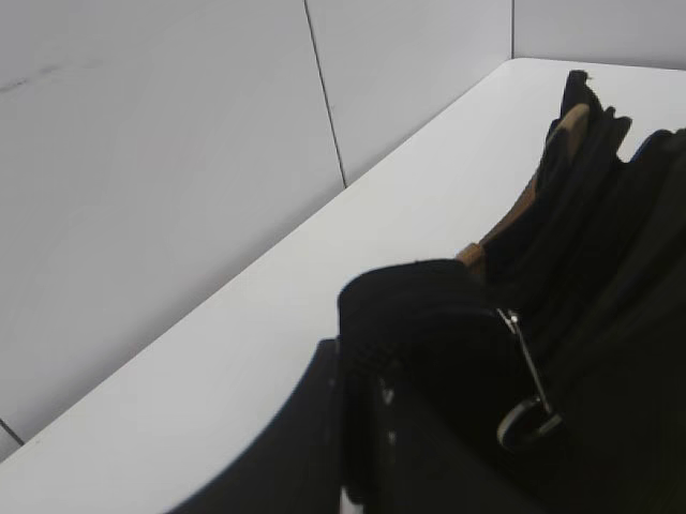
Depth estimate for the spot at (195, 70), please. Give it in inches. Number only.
17

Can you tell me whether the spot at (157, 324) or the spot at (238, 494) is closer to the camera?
spot at (238, 494)

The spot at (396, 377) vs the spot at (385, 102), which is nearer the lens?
spot at (396, 377)

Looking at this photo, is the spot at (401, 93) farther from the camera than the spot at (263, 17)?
Yes

